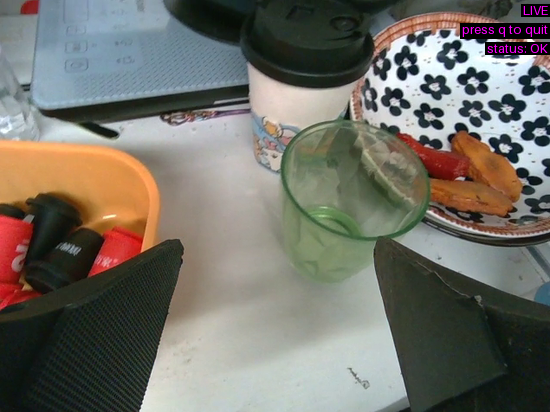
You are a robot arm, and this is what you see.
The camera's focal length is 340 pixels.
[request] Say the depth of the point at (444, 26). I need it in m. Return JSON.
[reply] {"value_m": 0.30}
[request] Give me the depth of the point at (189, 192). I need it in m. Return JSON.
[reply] {"value_m": 0.28}
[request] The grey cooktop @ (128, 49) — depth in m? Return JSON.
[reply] {"value_m": 0.30}
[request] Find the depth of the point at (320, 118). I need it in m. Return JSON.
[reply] {"value_m": 0.24}
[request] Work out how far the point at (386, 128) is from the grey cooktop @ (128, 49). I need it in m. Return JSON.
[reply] {"value_m": 0.23}
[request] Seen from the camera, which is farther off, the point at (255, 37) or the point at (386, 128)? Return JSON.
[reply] {"value": "point at (386, 128)"}
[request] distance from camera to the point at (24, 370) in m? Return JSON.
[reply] {"value_m": 0.06}
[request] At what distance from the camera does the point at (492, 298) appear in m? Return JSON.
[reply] {"value_m": 0.08}
